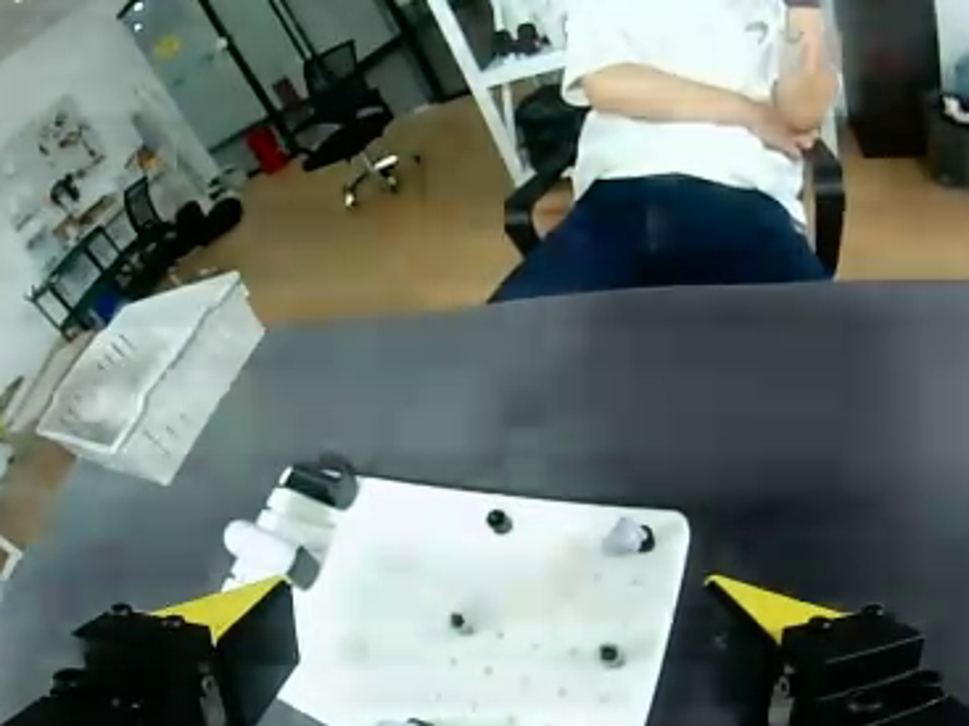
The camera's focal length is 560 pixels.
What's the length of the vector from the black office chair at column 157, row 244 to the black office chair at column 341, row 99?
Just about 150 centimetres.
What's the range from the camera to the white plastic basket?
Its depth is about 45 centimetres.
